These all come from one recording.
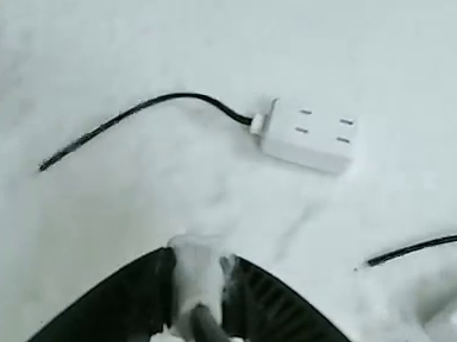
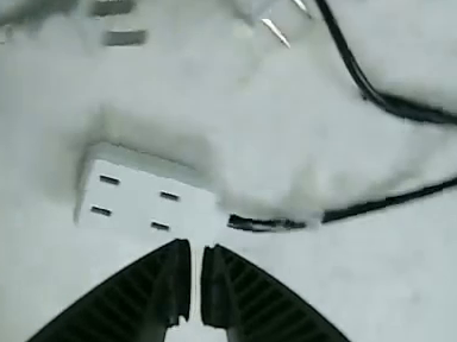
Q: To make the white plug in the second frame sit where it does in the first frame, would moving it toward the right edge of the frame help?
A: Yes.
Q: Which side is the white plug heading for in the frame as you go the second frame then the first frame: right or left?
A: Right.
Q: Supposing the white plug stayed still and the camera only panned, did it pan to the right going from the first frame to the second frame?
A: Yes.
